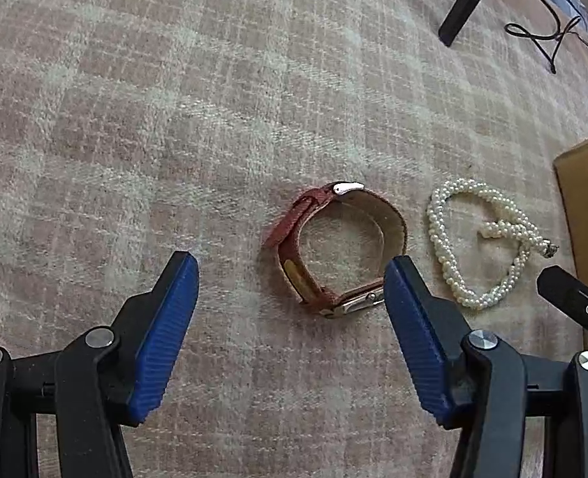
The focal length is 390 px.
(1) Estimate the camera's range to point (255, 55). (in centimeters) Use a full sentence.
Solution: The distance from the camera to point (255, 55) comes out to 18.1 cm.
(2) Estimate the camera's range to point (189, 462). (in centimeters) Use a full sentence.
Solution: The distance from the camera to point (189, 462) comes out to 13.5 cm.
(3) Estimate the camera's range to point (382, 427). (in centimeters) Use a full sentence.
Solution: The distance from the camera to point (382, 427) comes out to 17.1 cm.
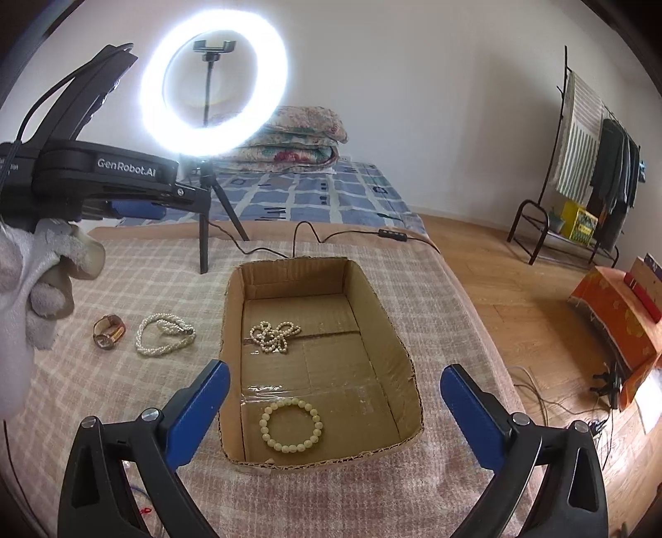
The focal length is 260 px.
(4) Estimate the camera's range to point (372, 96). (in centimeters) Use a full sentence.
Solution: The distance from the camera to point (372, 96) comes out to 122.4 cm.
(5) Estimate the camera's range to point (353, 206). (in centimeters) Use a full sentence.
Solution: The distance from the camera to point (353, 206) comes out to 78.2 cm.
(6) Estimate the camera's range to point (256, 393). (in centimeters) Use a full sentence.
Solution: The distance from the camera to point (256, 393) comes out to 25.0 cm.
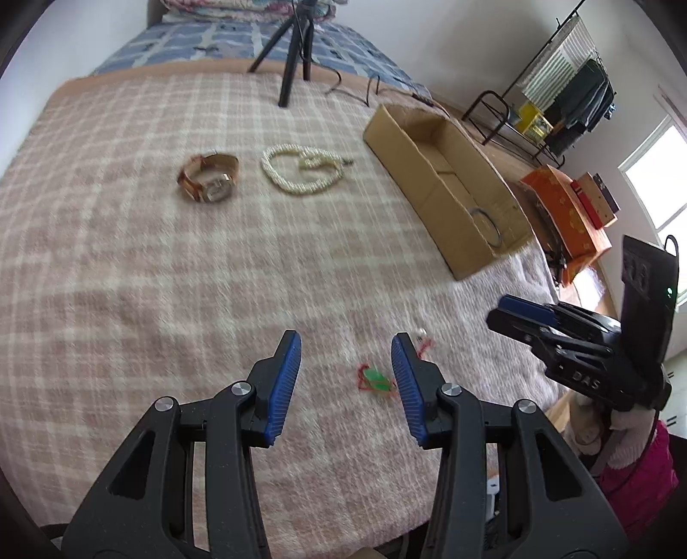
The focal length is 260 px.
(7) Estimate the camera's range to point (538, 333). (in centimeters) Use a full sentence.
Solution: The distance from the camera to point (538, 333) comes out to 14.6 cm.
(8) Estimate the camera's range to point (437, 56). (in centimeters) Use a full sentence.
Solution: The distance from the camera to point (437, 56) comes out to 135.8 cm.
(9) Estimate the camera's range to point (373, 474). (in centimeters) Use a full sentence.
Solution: The distance from the camera to point (373, 474) comes out to 16.6 cm.
